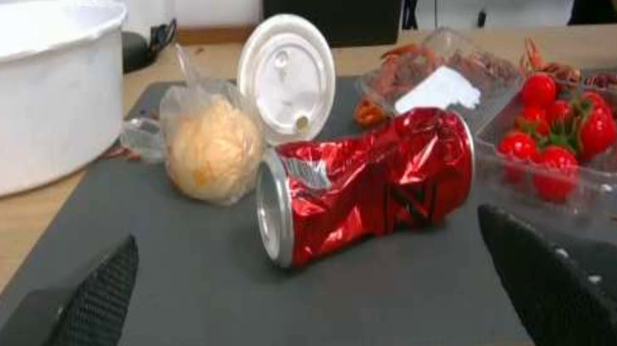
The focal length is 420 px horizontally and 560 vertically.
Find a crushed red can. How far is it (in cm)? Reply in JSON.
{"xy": [329, 194], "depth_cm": 24.2}
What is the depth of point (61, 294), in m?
0.09
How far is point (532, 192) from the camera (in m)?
0.30
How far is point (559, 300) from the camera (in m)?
0.09
